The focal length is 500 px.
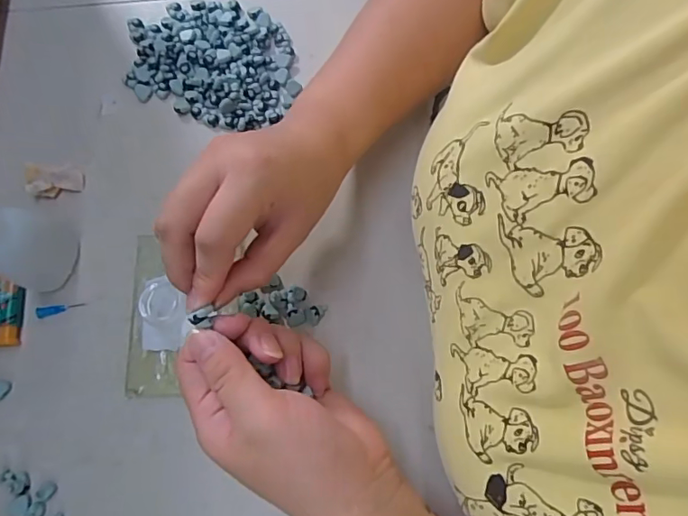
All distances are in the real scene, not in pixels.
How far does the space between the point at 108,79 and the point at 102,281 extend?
0.523 feet

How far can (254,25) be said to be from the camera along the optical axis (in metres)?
0.39

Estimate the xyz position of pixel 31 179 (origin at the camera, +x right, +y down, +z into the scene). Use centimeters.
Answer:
(-22.0, -5.5, 35.2)

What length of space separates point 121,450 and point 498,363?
0.771 ft

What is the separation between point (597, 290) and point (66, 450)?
31.1 centimetres

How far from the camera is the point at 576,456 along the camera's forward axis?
18.9cm

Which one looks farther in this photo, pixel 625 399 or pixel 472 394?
pixel 472 394

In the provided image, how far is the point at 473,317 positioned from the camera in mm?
242

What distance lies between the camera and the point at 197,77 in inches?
14.86

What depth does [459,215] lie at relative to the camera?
25.0cm

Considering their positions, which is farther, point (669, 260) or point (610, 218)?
point (610, 218)

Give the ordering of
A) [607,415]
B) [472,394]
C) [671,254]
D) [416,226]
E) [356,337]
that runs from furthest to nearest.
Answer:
[356,337]
[416,226]
[472,394]
[607,415]
[671,254]

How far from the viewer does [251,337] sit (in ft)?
0.79

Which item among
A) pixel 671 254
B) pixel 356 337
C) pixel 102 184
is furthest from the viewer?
pixel 102 184

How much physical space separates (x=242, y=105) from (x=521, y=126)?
8.71 inches

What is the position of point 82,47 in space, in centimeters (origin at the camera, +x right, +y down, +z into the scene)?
(-20.2, -16.3, 38.7)

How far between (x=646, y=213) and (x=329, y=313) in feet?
0.66

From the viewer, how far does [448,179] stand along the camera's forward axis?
257mm

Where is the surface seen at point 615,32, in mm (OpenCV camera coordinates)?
(104, -87, 192)

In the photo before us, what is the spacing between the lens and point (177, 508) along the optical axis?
0.30m

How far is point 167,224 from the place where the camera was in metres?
0.23

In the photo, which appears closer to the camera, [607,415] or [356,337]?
[607,415]
